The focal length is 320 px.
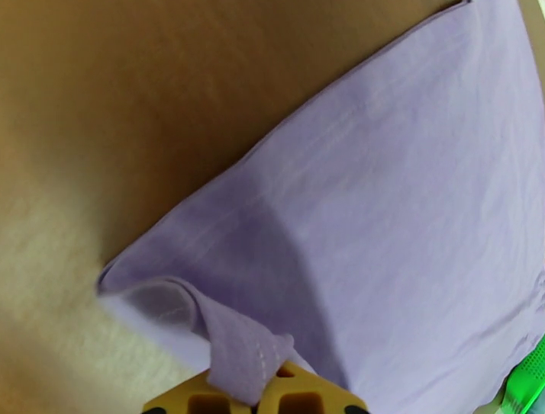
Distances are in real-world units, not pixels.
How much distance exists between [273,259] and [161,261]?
1.88 inches

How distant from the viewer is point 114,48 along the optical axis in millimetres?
93

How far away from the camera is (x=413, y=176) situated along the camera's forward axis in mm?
158

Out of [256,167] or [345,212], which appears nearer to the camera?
[256,167]

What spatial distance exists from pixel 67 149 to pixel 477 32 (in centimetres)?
24.2

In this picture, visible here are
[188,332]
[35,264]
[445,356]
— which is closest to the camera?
[35,264]

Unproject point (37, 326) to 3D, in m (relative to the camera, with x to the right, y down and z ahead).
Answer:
(-0.104, 0.054, 0.104)

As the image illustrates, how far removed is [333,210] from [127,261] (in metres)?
0.090

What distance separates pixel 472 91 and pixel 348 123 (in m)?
0.107

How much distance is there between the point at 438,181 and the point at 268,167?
4.17 inches

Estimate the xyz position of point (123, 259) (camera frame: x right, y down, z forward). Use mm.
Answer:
(-58, 20, 114)

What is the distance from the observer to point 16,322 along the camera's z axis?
0.100 m

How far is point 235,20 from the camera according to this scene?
0.348 ft

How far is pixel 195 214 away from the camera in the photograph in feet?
0.395

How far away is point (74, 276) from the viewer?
107 mm

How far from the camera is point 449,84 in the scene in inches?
6.05

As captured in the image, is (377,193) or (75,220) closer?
(75,220)

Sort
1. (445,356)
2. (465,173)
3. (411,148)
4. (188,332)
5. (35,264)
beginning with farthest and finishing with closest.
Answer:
(445,356) → (465,173) → (411,148) → (188,332) → (35,264)

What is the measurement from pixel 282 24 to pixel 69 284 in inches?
5.33

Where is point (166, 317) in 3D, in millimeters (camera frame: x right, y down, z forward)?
(-45, 47, 127)

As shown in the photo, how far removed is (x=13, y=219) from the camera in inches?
3.63

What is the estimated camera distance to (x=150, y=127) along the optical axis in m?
0.106

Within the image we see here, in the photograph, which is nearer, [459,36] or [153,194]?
[153,194]
